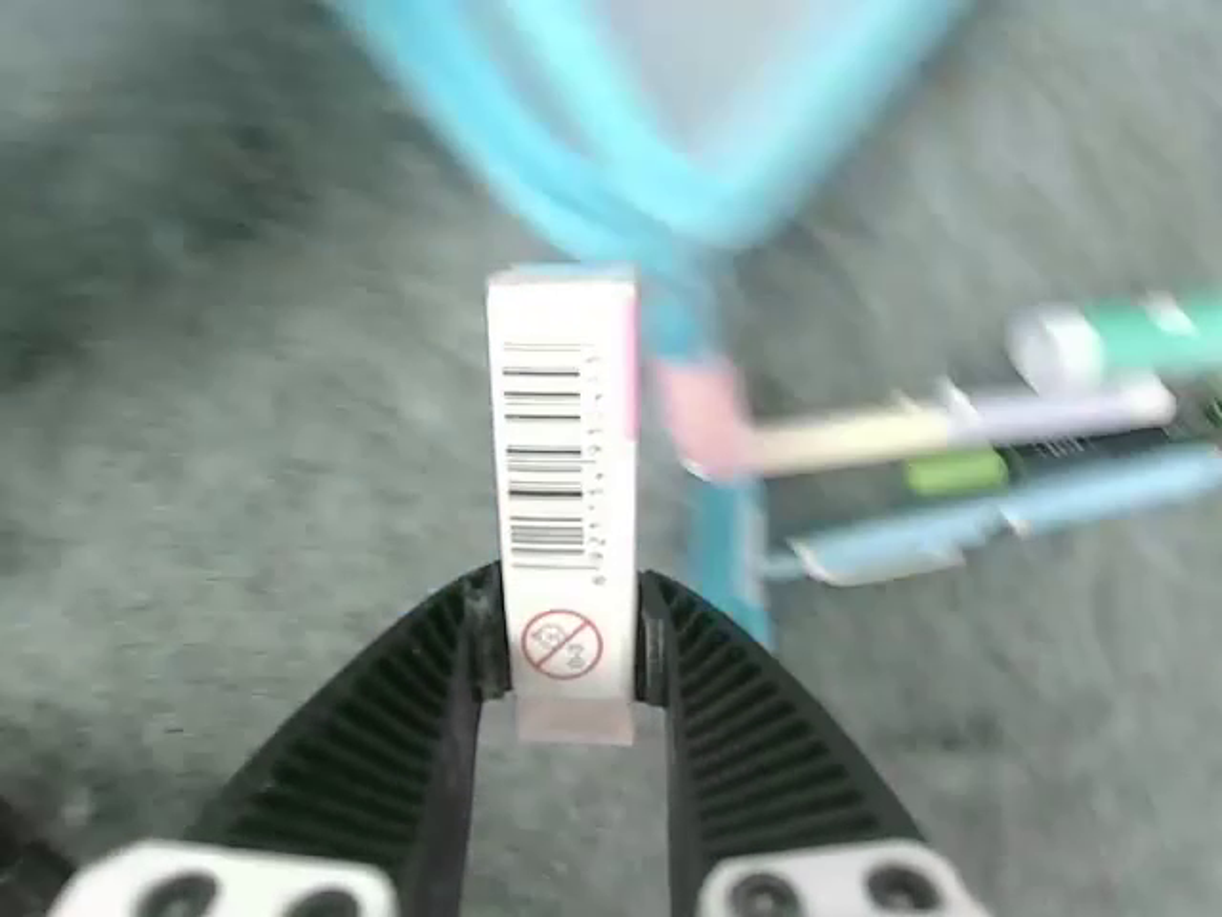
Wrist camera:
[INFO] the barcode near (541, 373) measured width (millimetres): 11
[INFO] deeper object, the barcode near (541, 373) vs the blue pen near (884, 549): blue pen
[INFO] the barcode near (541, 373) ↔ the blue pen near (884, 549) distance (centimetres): 16
